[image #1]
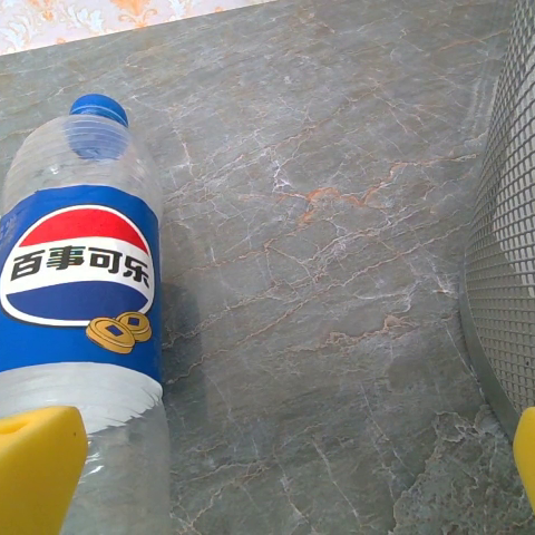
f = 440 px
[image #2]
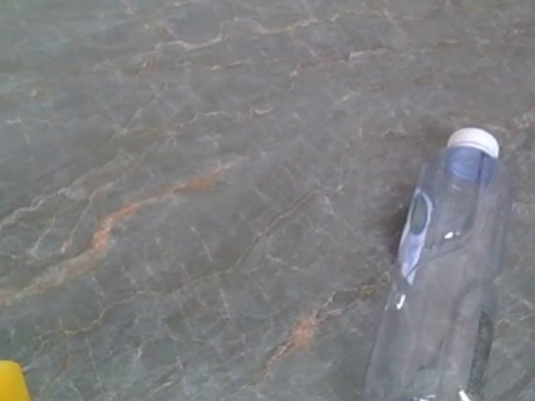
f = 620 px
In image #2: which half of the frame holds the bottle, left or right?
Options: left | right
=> right
